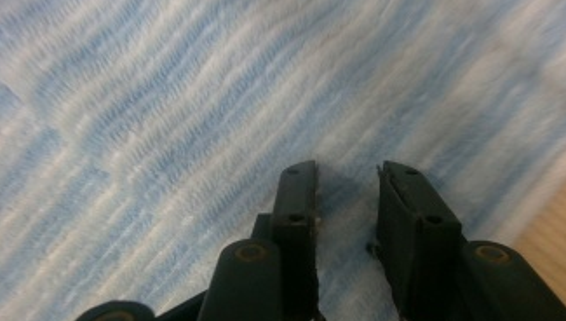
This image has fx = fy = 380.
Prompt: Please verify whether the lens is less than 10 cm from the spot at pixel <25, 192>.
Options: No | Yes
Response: No

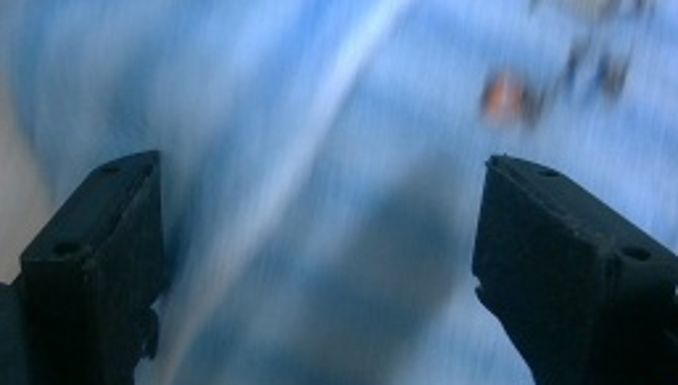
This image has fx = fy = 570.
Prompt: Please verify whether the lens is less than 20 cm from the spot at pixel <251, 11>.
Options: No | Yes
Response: Yes

